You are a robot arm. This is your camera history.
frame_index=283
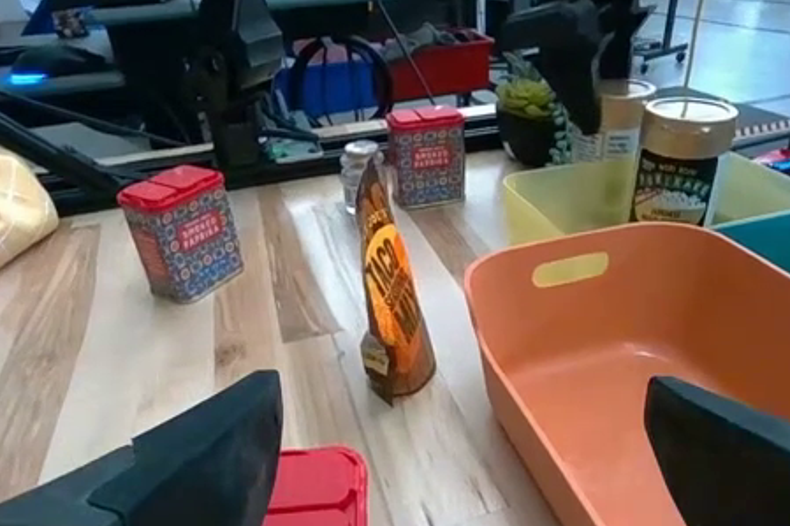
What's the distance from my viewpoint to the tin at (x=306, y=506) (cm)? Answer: 16.4
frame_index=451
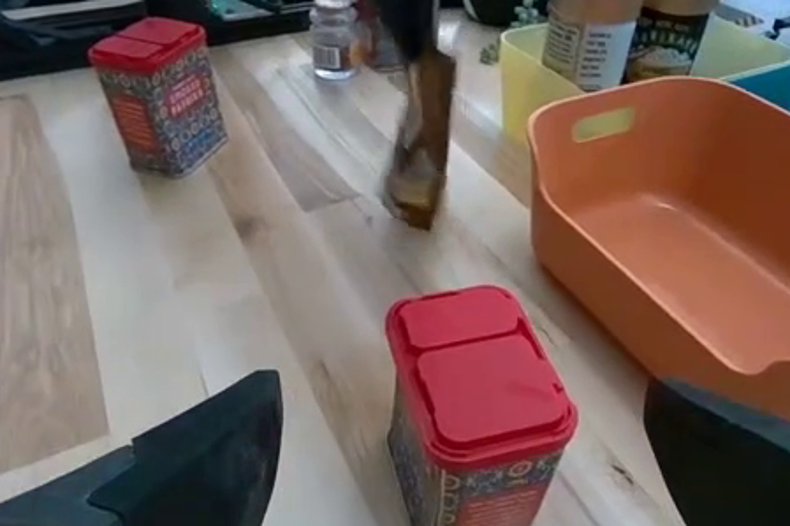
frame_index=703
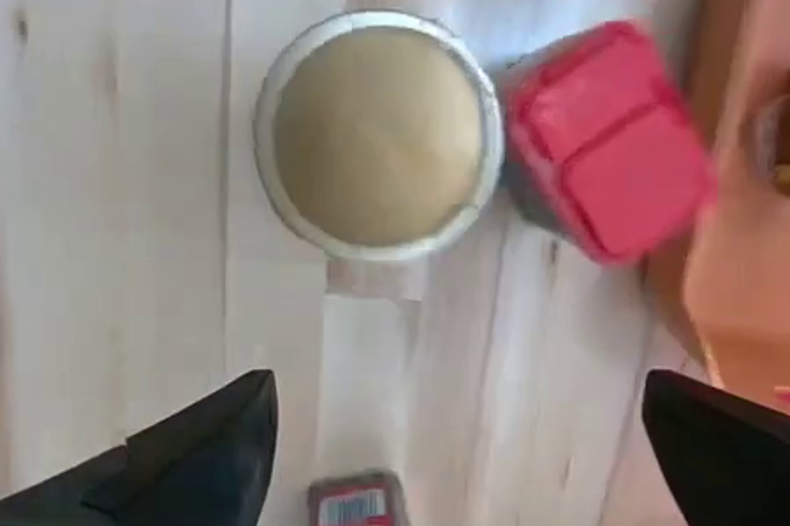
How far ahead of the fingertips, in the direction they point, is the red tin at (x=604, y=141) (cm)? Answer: 7.3
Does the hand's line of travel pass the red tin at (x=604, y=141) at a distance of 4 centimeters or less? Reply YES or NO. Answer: NO
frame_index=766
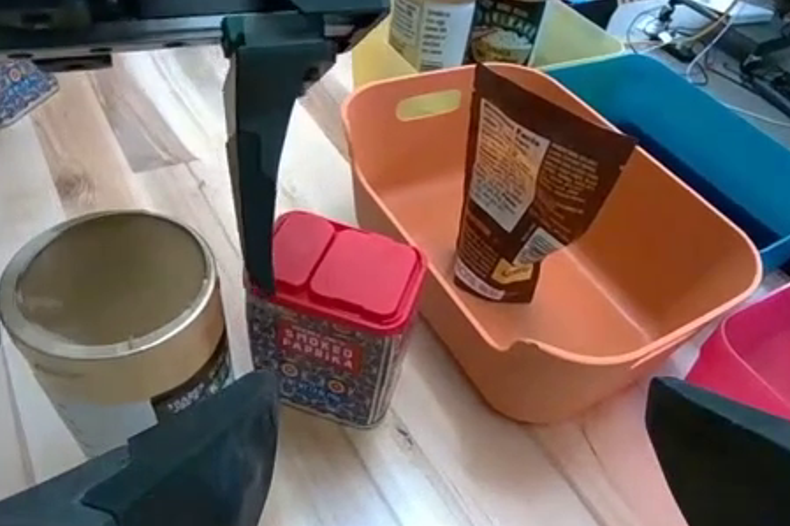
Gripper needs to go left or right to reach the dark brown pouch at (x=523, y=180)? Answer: right
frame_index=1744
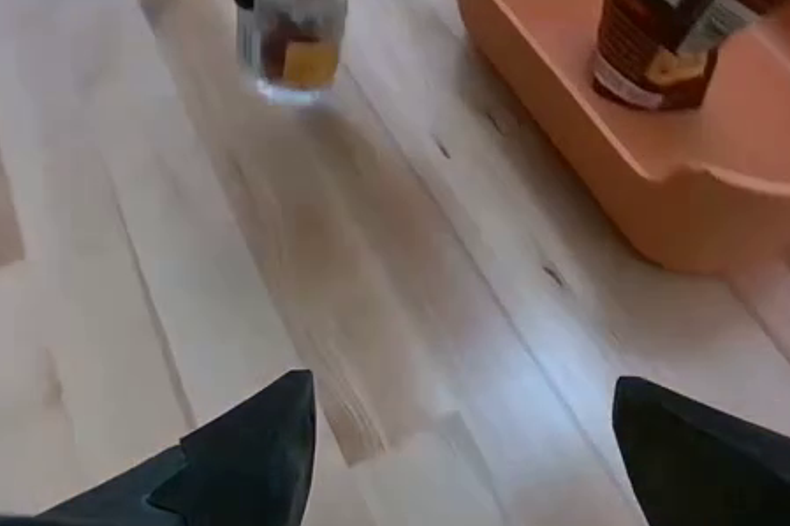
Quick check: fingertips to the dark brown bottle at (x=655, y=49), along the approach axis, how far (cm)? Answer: 14.1
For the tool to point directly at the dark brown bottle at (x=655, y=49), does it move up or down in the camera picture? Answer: up
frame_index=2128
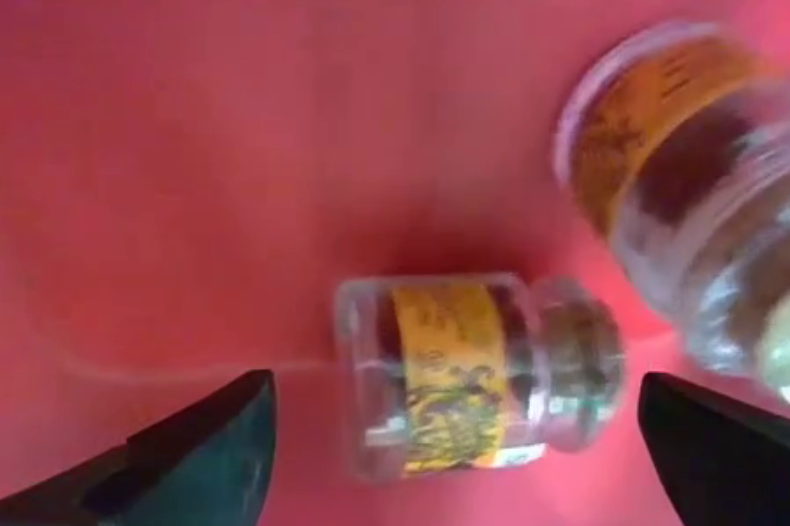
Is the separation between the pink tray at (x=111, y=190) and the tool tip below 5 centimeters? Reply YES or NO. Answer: NO
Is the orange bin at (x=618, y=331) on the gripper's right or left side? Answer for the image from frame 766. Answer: right
